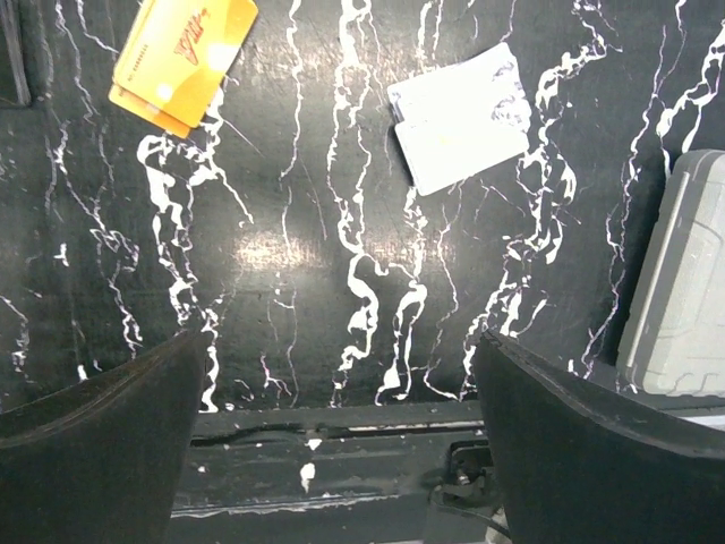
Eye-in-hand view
Question: Let me know how far beyond the orange cards near 181,51 the whitish card near 459,126 sits along the viewing direction. (in centimeters)
Answer: 4.6

Question: depth of pixel 332,75
(in centimeters)
Answer: 33.9

Question: Compute the depth of pixel 716,500 in camera coordinates. (in centimeters)
Answer: 5.4

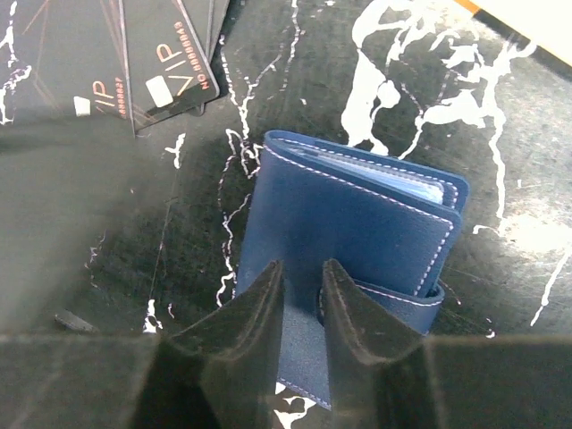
Question: Let me know how far beyond pixel 361,320 pixel 321,77 sits along the viewing direction. (in centimeters)
Answer: 5.3

Question: depth of the card holder near 349,224
(in centimeters)
Answer: 13.0

Question: Compute the depth of pixel 550,53 in camera coordinates. (in centimeters)
Answer: 11.2

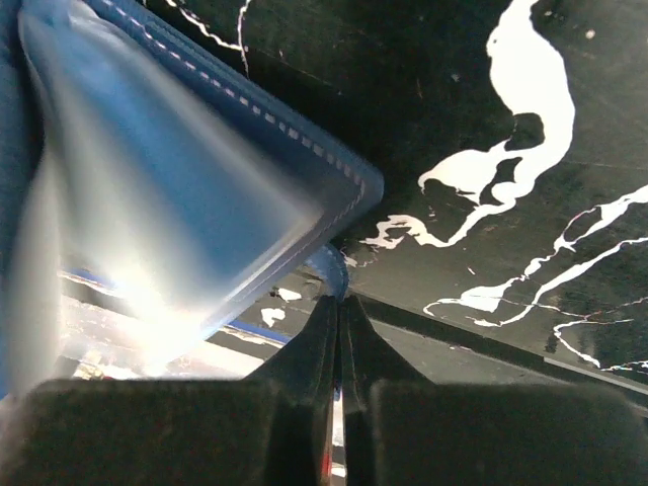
Question: Let me know how far beyond the card holder near 178,172 pixel 305,317 sits along the viewing direction. (in centimeters)
Answer: 10.4

Question: depth of pixel 585,20
(in centimeters)
Answer: 6.4

Question: Compute the depth of pixel 601,324 in camera coordinates. (in centimeters)
Answer: 13.8

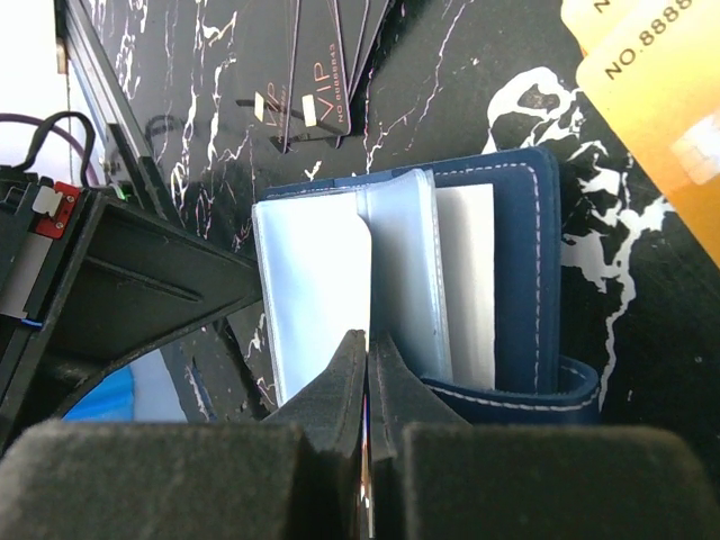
Question: Let me know how far beyond pixel 291,347 pixel 165,150 sits along the viewing direction. (in centimeters)
Answer: 15.8

Question: depth of pixel 171,347
(in centimeters)
Answer: 40.6

Question: Compute the depth of pixel 315,91 in camera coordinates. (in centimeters)
Answer: 17.7

